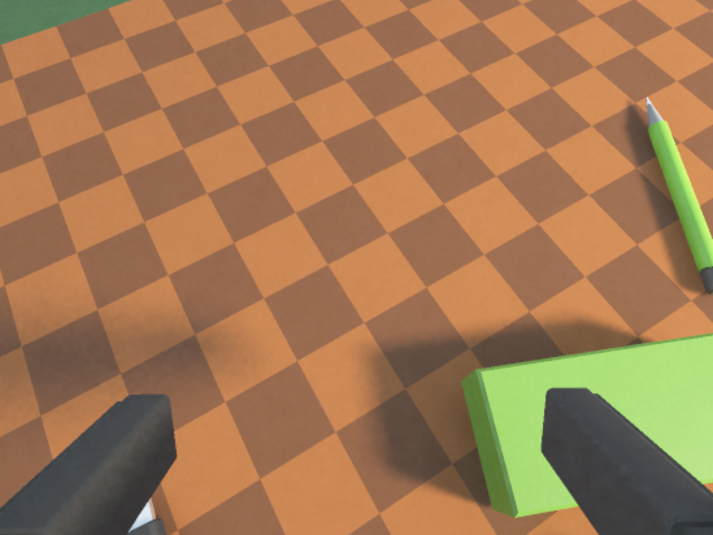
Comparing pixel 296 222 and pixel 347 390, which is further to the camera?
pixel 296 222

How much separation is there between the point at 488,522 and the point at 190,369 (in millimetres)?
127

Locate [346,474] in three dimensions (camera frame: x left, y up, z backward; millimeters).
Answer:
(4, -77, -153)

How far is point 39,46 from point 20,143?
0.242ft

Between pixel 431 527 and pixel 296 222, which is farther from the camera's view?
pixel 296 222

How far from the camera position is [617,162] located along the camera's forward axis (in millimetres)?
213

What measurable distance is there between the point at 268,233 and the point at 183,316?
0.052m

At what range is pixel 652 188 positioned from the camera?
8.12 inches

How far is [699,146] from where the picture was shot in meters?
0.217

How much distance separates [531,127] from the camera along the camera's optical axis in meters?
0.223

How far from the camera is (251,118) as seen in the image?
8.93 inches

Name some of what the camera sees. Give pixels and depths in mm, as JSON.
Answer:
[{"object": "pen", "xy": [687, 205], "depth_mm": 193}, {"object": "block", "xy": [647, 387], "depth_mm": 141}]

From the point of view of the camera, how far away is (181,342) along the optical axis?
0.175 metres

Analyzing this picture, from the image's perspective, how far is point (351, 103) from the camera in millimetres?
231

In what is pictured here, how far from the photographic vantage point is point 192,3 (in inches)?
10.53

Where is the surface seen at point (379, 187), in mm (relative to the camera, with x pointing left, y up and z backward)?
(-11, 39, -207)

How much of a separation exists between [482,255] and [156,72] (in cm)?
20.7
